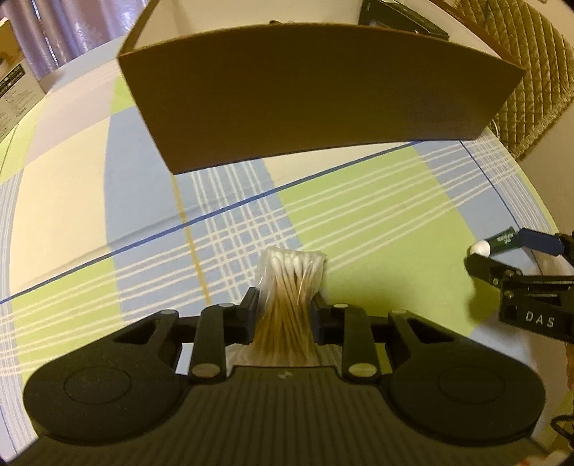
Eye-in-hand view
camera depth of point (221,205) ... 20 cm.
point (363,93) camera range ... 17 cm.
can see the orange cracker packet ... N.
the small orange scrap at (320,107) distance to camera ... Not in the image.
